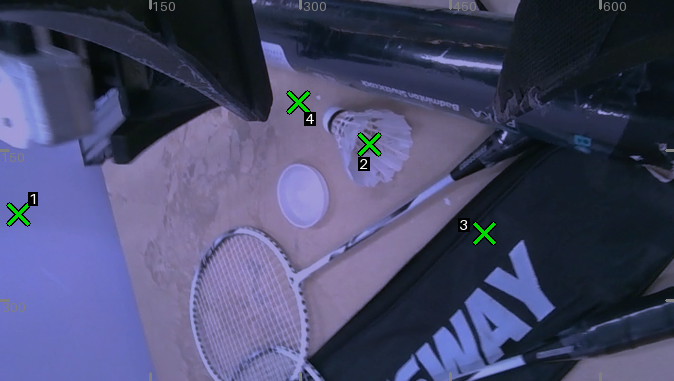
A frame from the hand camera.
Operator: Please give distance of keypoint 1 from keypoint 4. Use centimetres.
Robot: Around 55.3 centimeters.
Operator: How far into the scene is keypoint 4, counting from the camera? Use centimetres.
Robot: Around 41.9 centimeters.
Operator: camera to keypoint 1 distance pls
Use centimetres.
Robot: Around 66.9 centimeters.
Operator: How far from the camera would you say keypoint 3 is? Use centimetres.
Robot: Around 30.2 centimeters.
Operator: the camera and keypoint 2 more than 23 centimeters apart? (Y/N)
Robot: Y.
